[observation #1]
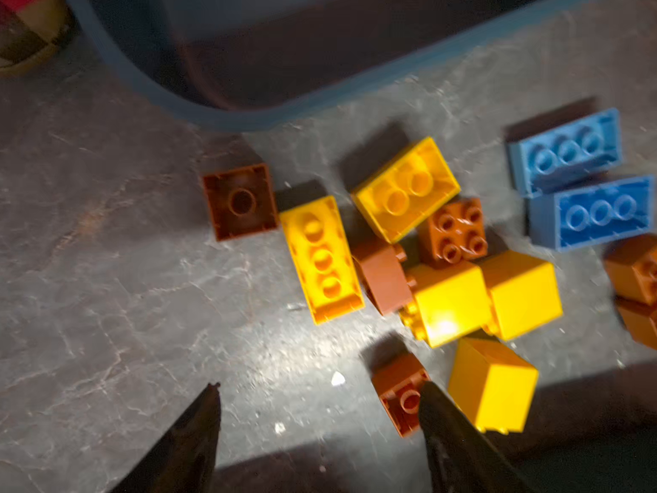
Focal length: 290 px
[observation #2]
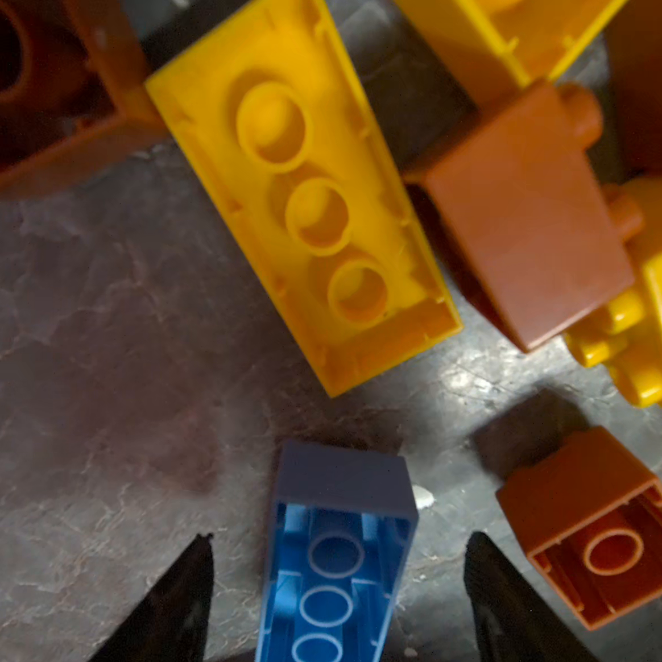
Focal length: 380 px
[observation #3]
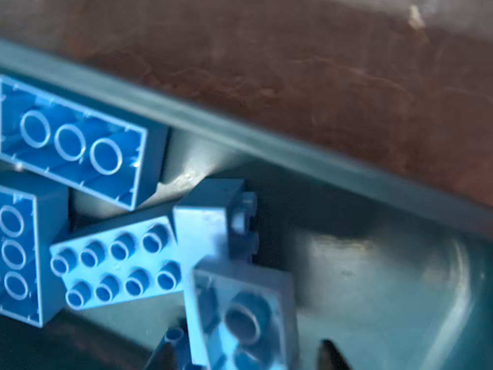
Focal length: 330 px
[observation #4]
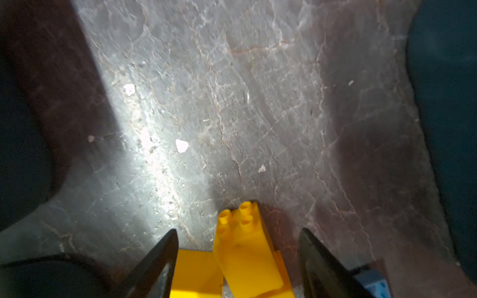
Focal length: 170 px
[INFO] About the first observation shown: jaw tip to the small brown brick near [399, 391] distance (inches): 3.9
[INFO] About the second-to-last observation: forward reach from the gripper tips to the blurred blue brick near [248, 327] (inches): 0.6
